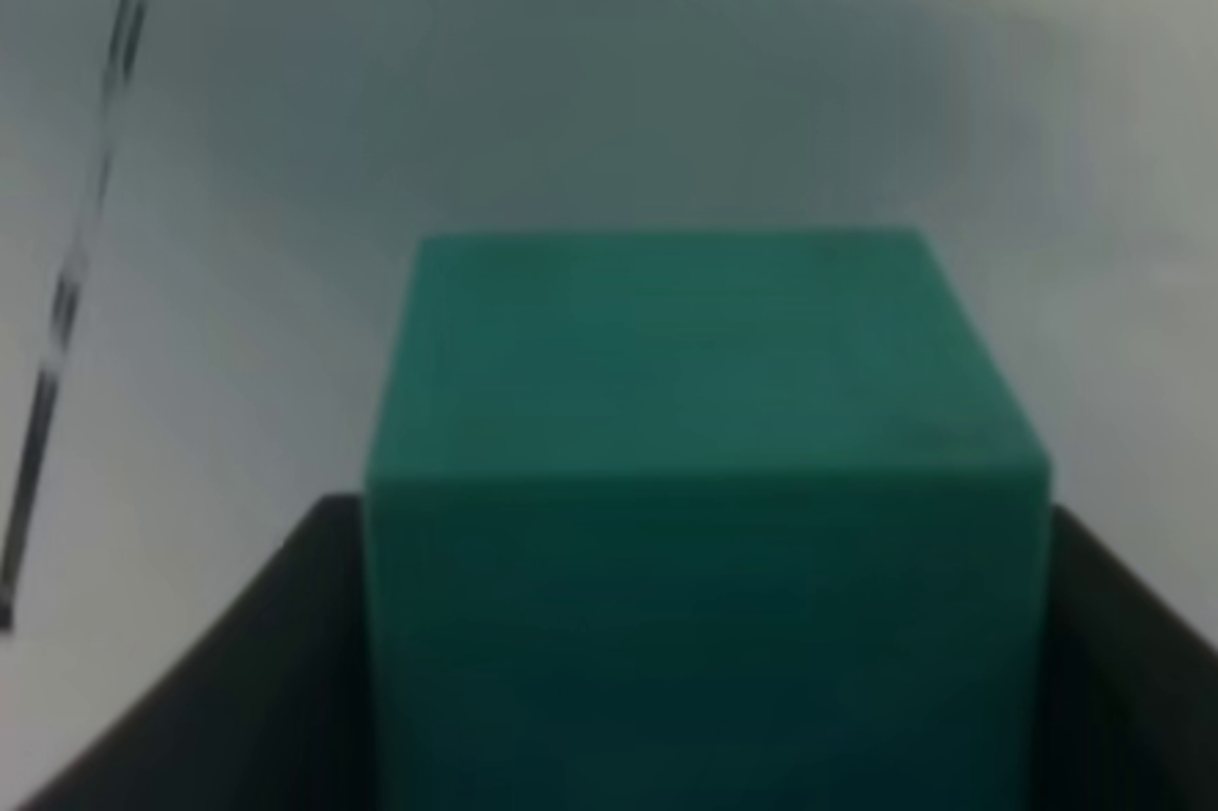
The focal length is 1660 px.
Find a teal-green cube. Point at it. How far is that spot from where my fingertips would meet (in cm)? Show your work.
Where the fingertips would meet: pixel (696, 568), depth ~ 12.4 cm
Teal-green cube: pixel (710, 487), depth ~ 9.9 cm
Ahead = object depth - fingertip depth = 9.9 - 12.4 = -2.5 cm
Right of the fingertips ~ 0.0 cm
Down from the fingertips ~ -1.1 cm
Distance = sqrt(ahead**2 + right**2 + down**2) = sqrt((-2.5)**2 + 0.0**2 + (-1.1)**2) = 2.7 cm
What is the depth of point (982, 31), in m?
0.189
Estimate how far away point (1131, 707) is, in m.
0.092
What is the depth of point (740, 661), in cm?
10.1
